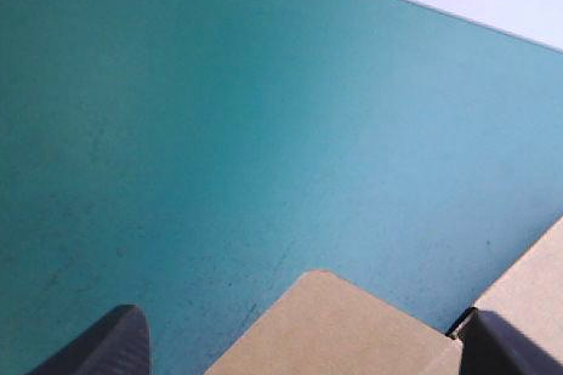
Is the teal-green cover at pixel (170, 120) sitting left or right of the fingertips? left
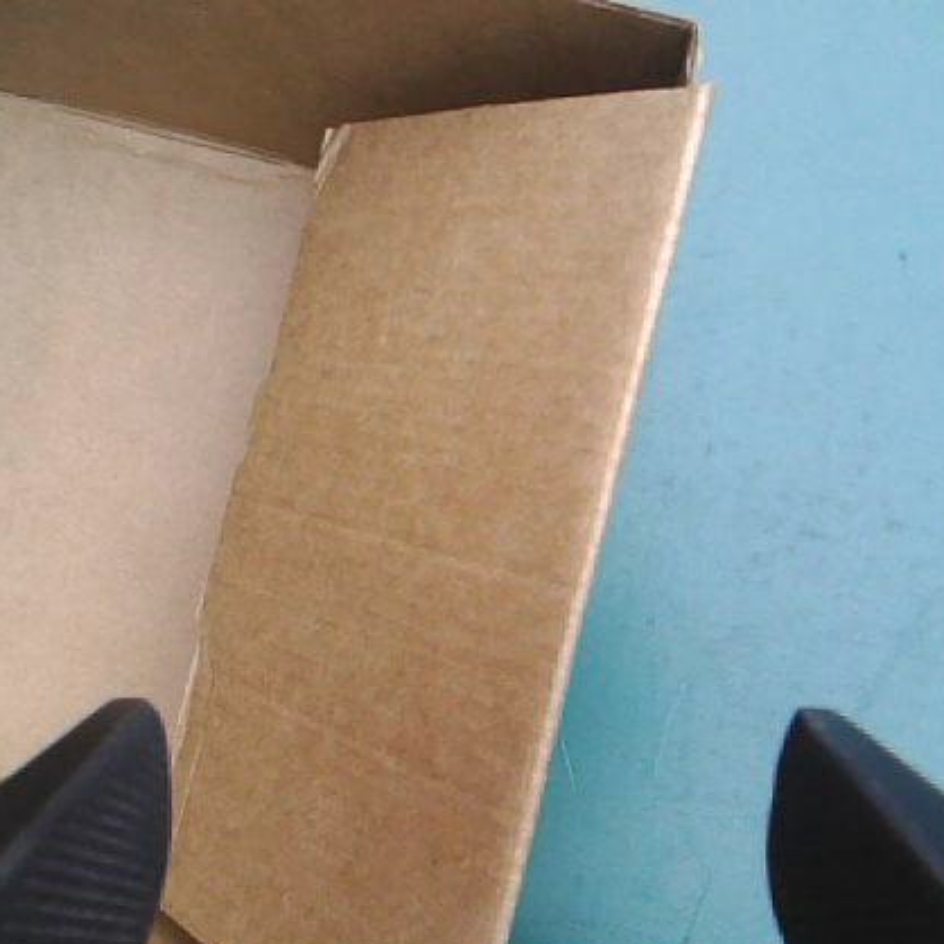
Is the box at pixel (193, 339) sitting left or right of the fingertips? left
